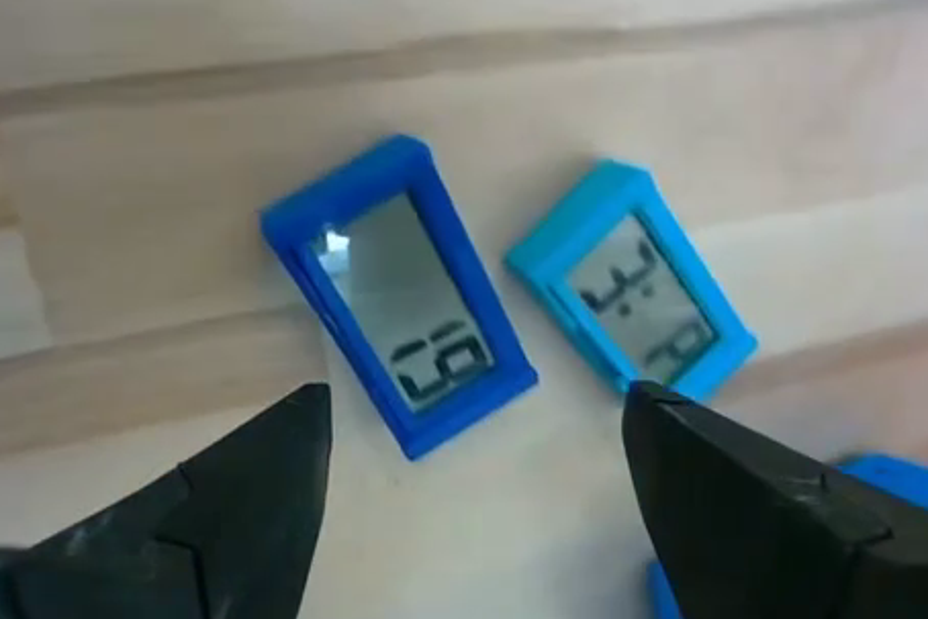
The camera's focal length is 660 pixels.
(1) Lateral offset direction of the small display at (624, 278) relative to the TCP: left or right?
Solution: right
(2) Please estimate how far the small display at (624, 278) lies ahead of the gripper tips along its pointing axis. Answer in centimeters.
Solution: 4.8
